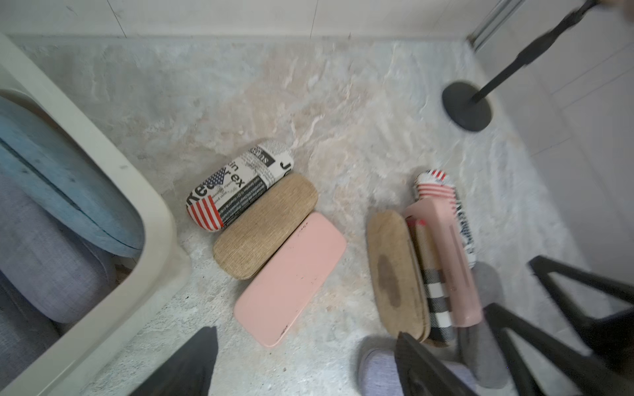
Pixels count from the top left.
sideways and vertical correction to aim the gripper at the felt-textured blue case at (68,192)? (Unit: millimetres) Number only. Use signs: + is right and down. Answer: (-170, -27)
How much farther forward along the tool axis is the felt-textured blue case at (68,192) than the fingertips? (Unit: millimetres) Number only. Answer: 83
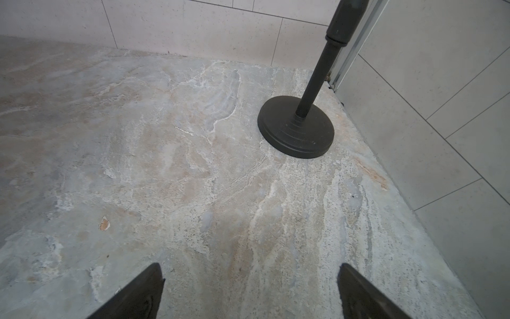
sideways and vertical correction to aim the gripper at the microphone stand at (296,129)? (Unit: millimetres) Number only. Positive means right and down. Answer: (65, -24)
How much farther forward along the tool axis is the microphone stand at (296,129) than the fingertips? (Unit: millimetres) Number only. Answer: 177
